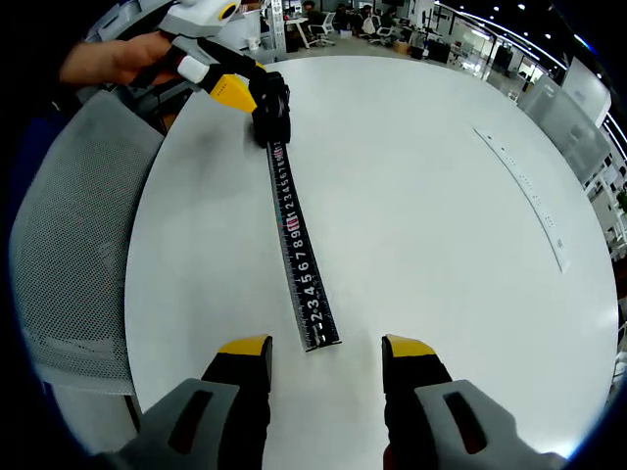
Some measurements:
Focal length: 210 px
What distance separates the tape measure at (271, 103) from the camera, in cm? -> Its depth is about 19.1 centimeters.
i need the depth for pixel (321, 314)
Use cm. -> Depth: 13.8 centimeters.
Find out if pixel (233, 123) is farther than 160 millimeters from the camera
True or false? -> True
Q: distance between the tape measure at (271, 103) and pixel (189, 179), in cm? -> Just about 14.1 centimeters.
